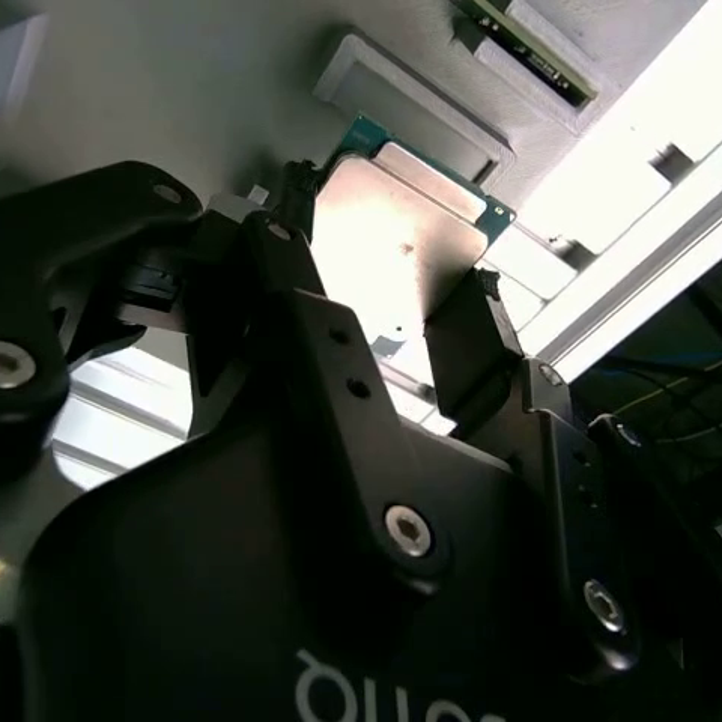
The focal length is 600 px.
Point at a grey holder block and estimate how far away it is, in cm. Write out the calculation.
Location: (363, 81)
Edges: (330, 62), (514, 162)
Size in pixels = sqrt((514 - 330)^2 + (162 - 62)^2) = 209 px
Real size ≈ 5.7 cm
Depth = focal length * real size / size in pixels = 600 * 5.7 / 209 = 16.4 cm
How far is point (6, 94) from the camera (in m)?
0.161
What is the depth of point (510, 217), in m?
0.148
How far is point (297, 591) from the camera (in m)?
0.064
